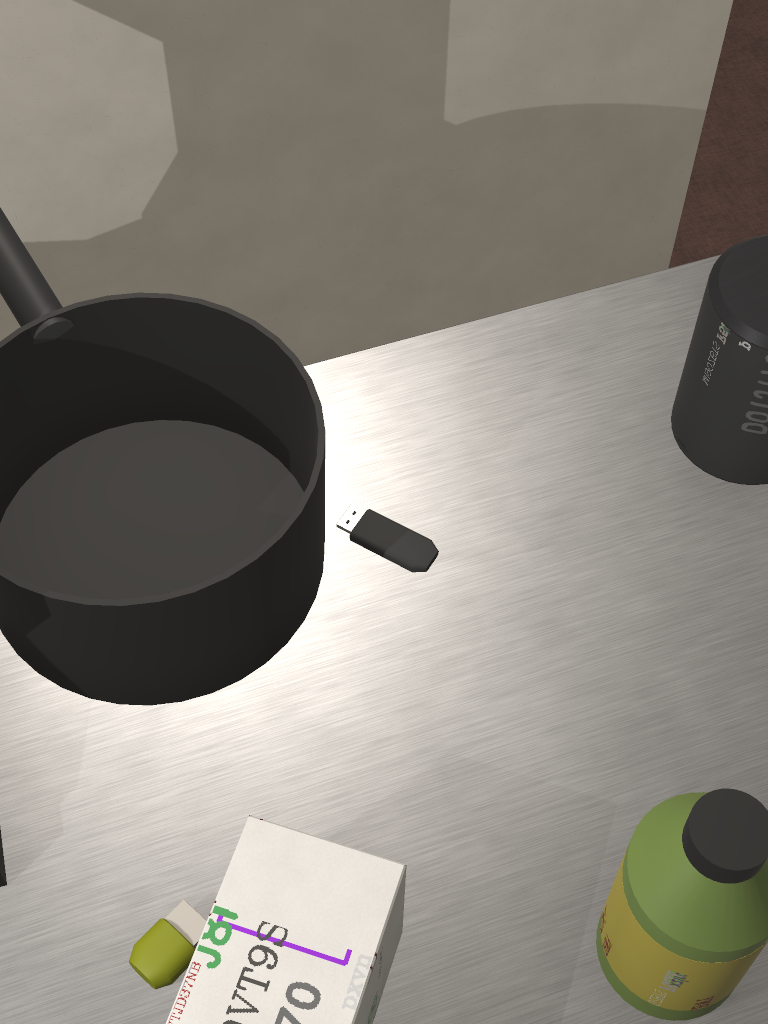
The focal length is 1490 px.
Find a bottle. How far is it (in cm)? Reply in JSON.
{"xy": [688, 904], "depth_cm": 52.9}
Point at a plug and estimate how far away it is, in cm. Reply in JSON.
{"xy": [388, 539], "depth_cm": 72.8}
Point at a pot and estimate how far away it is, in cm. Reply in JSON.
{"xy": [152, 490], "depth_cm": 74.6}
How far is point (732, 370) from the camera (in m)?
0.691
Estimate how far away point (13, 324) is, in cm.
118.2
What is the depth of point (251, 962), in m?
0.539
